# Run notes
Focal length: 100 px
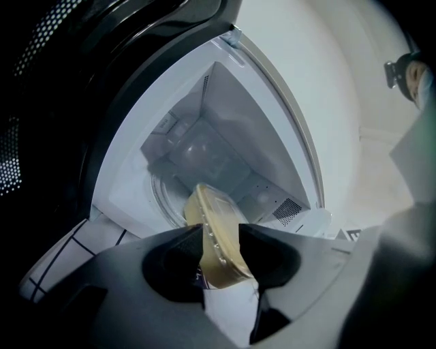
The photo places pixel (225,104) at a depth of 12.9 centimeters.
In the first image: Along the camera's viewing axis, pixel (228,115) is 15.7 centimeters out.
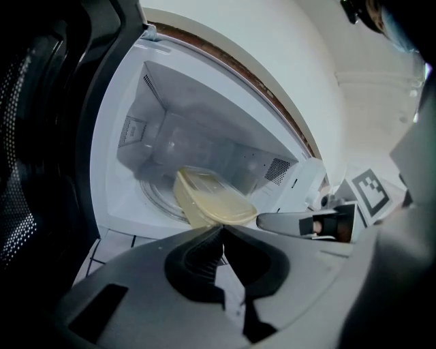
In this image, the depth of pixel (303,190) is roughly 19.2 centimeters.
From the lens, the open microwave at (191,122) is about 32.3 centimeters away.
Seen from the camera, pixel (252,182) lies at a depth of 28.0 centimeters.
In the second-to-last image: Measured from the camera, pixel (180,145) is 32.3 centimeters away.
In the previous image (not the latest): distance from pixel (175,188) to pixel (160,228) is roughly 10.4 centimeters
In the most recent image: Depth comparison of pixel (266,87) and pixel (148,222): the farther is pixel (266,87).
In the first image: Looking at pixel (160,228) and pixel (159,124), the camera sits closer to pixel (160,228).
